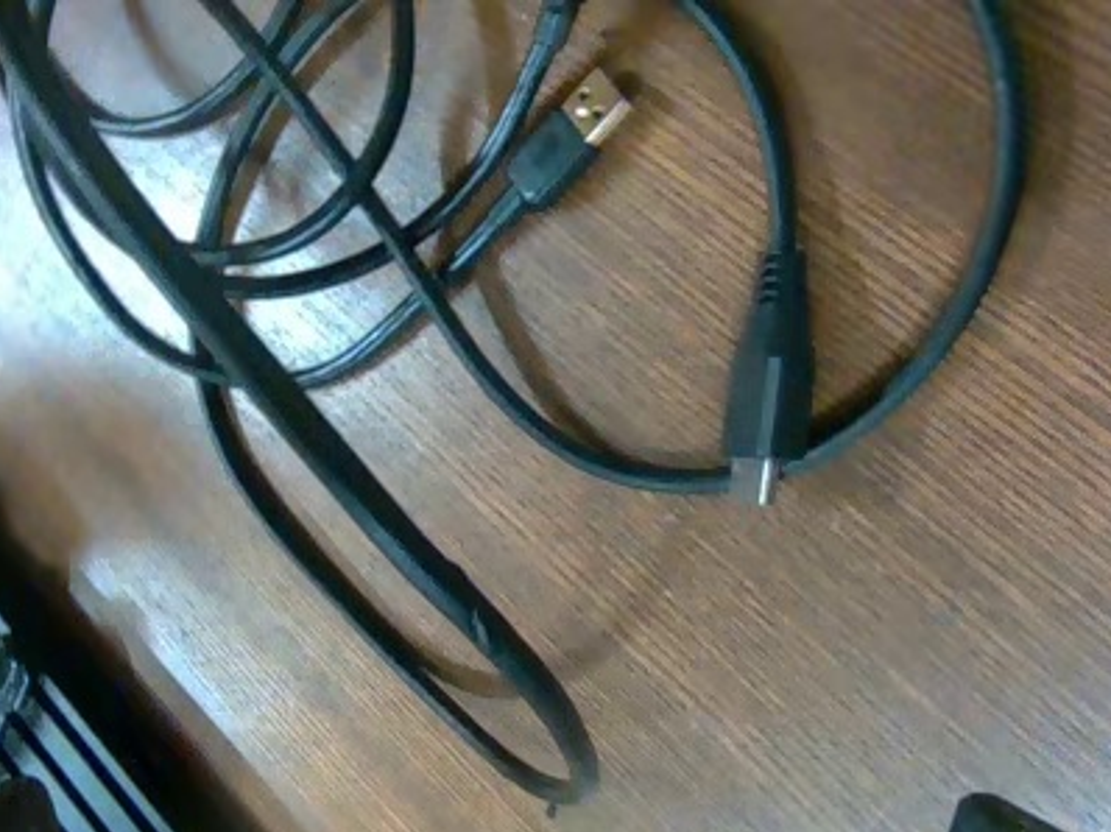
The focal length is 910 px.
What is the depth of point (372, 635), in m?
0.26
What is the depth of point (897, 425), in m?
0.18
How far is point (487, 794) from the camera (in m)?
0.25
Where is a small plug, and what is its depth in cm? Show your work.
Pixel: (774, 361)
Opposite edges: (760, 504), (785, 249)
Span in the image = √((785 − 760)² + (504 − 249)²) = 256 px
True span ≈ 5.2 cm
Distance from the camera = focal length × true span ÷ span in the image = 910 × 5.2 ÷ 256 = 18.5 cm
